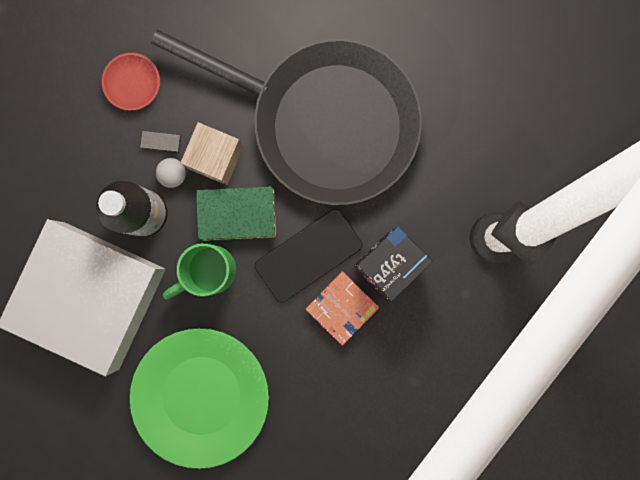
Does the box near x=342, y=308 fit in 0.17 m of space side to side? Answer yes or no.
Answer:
yes
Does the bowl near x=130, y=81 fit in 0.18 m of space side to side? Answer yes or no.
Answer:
yes
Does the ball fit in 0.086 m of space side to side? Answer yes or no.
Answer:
yes
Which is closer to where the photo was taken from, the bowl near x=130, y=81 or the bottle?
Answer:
the bottle
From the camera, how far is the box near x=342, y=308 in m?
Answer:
roughly 1.051 m
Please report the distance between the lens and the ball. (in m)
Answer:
roughly 1.044 m
